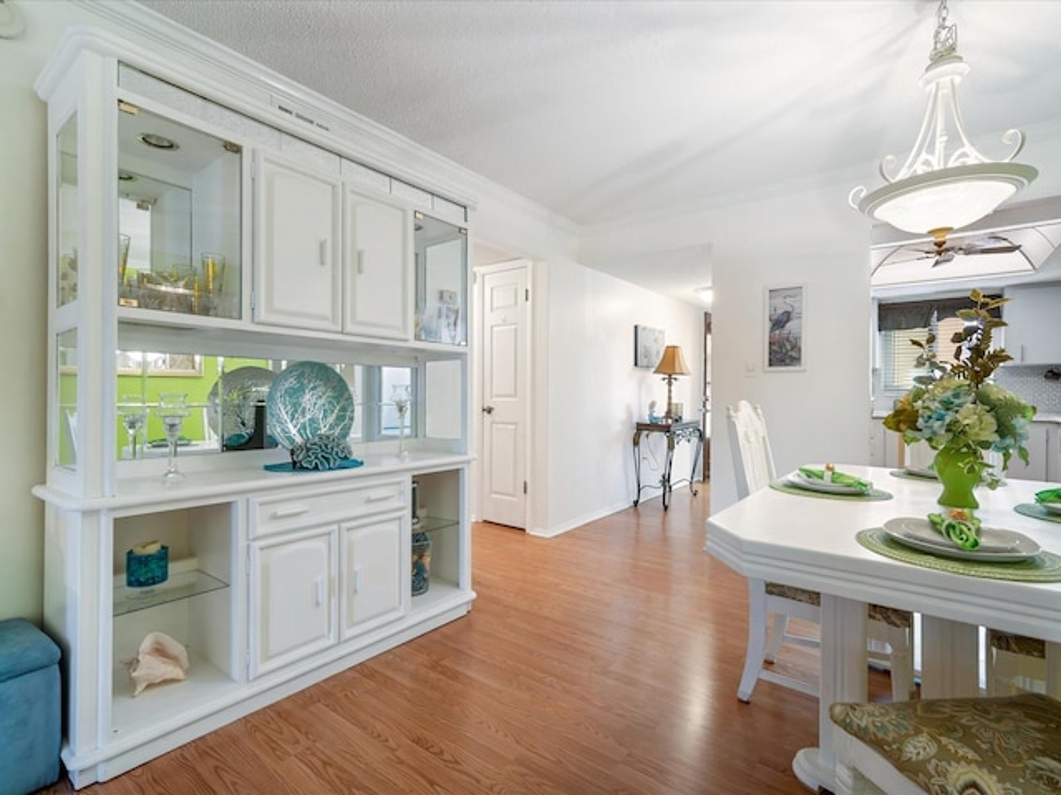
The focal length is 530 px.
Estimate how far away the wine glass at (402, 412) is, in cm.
264.1
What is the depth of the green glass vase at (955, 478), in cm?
144.3
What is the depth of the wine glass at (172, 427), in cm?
179.6
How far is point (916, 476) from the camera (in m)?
2.146
